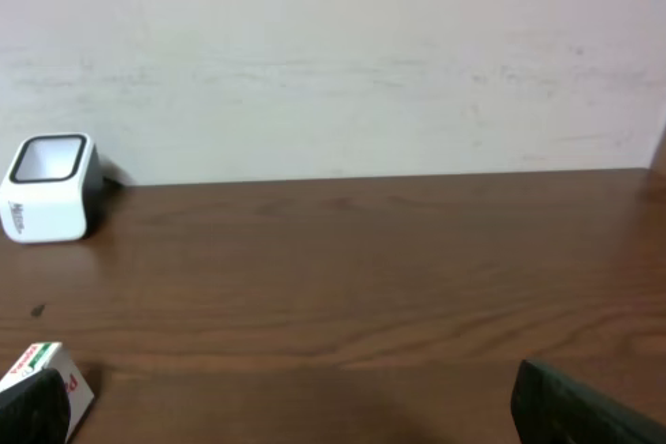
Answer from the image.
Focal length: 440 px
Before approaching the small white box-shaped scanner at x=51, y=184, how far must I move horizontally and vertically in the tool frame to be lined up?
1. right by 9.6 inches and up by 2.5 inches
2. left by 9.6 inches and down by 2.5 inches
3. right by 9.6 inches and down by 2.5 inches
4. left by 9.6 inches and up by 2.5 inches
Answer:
2
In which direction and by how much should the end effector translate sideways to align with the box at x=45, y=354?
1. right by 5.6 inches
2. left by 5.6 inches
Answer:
2
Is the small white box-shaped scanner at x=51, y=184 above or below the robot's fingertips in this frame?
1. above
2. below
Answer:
1
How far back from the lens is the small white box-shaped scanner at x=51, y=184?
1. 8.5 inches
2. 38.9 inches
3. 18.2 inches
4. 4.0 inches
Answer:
3
